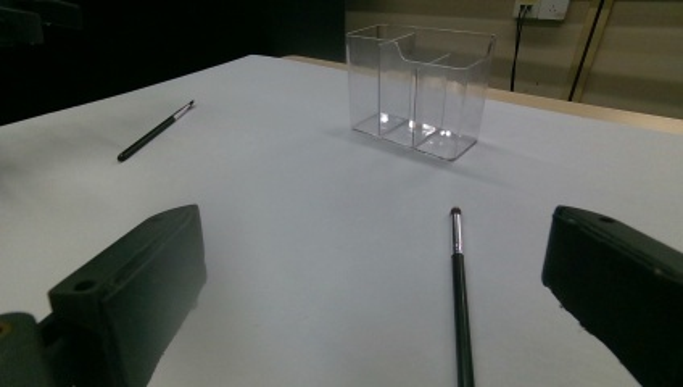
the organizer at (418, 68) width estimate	13.1 cm
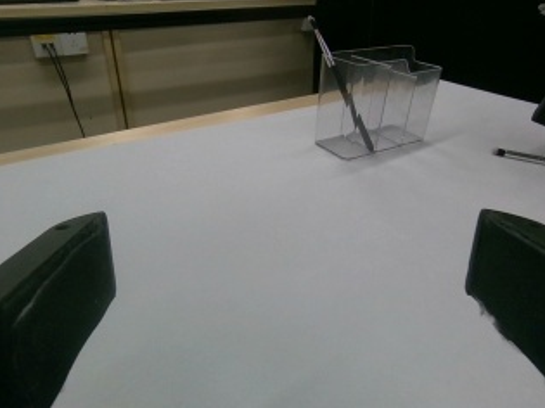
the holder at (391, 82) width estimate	13.2 cm
